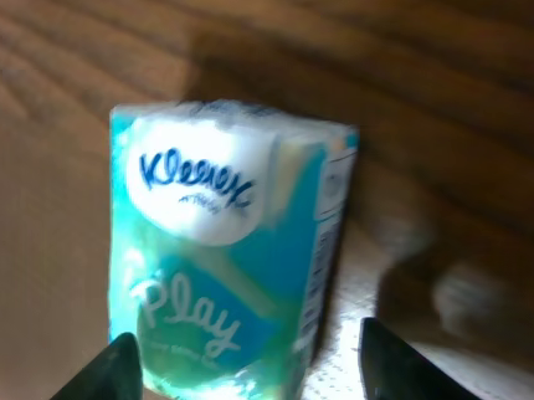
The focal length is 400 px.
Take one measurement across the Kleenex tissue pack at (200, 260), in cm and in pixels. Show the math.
Real span ≈ 5.1 cm
Edges: (111, 241), (322, 287)
Span in pixels = √((322 − 111)² + (287 − 241)²) = 216 px
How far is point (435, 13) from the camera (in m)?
0.079
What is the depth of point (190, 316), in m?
0.090
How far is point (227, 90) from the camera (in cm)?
10.8
